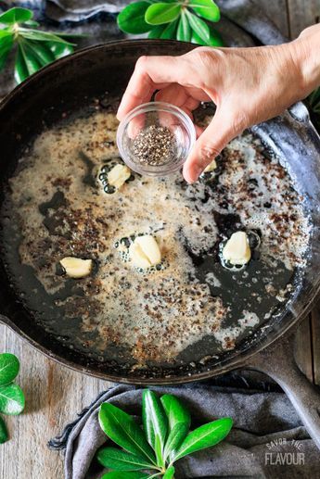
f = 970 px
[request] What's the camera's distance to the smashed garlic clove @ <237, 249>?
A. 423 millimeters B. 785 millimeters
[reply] B
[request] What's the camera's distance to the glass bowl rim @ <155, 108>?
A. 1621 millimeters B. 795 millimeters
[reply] B
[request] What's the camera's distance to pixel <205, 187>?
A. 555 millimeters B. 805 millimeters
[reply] B
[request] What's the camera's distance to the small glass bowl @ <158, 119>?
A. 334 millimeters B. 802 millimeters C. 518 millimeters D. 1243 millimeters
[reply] B
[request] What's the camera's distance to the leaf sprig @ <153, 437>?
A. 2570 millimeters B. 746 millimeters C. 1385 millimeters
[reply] B
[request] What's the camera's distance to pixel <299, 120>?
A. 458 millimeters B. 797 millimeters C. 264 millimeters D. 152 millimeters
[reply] B
